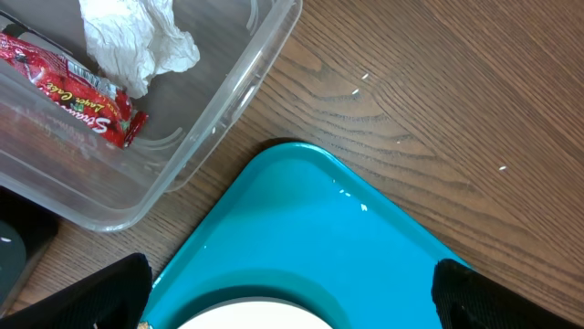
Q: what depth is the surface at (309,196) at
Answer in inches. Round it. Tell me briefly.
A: Along the camera's viewing axis, the surface at (309,196) is 10 in out.
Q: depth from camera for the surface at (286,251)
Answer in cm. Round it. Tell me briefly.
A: In camera coordinates, the surface at (286,251) has a depth of 26 cm.
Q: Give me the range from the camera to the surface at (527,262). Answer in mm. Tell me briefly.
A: The depth of the surface at (527,262) is 302 mm.
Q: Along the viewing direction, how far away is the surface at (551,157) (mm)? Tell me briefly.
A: The range from the camera to the surface at (551,157) is 286 mm.
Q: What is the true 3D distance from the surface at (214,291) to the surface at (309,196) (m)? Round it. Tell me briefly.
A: The surface at (214,291) and the surface at (309,196) sit about 0.12 m from each other.
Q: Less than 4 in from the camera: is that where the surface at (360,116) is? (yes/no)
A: no
